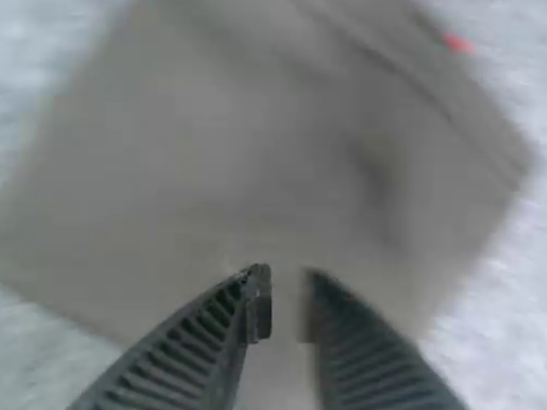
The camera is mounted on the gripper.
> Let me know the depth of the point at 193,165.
approx. 22.5 cm
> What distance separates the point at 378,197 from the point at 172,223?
approx. 10.4 cm
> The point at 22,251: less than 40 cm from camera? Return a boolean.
true
